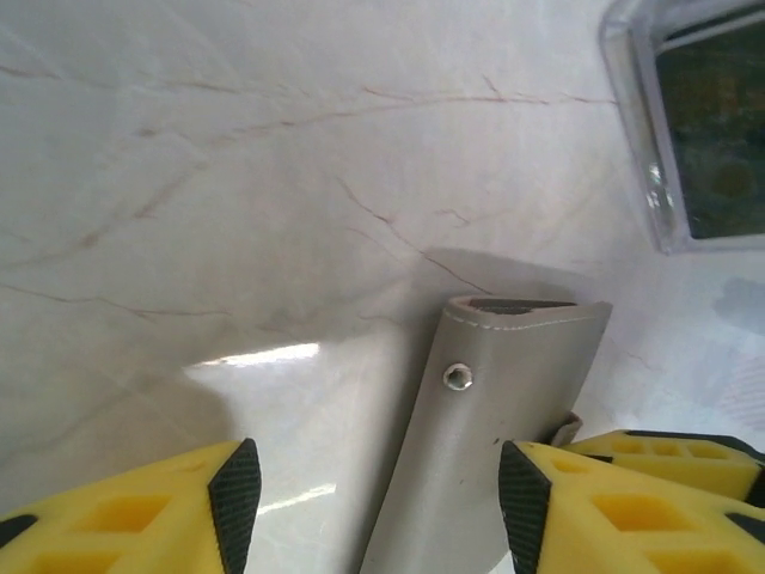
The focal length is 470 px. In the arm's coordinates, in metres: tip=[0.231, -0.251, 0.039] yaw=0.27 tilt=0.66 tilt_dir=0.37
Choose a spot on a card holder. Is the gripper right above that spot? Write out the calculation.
Card holder: pixel (478, 455)
Going straight down, the gripper lands at: (320, 412)
Offset right in the image ~ 0.035 m
Offset up in the image ~ -0.019 m
Image right, in the arm's axes = (cos(yaw), sin(yaw)) = (cos(0.27), sin(0.27)) = (0.964, 0.267)
Image up, in the arm's axes = (-sin(yaw), cos(yaw)) = (-0.267, 0.964)
Move = offset right * image right + offset up * image up = 0.035 * (0.964, 0.267) + (-0.019) * (-0.267, 0.964) = (0.039, -0.009) m
New position = tip + move = (0.231, -0.251) + (0.039, -0.009) = (0.270, -0.260) m
Length of the move = sqrt(0.039**2 + (-0.009)**2) = 0.040 m
Lined up (within 0.02 m)? 0.040 >= 0.02, so no
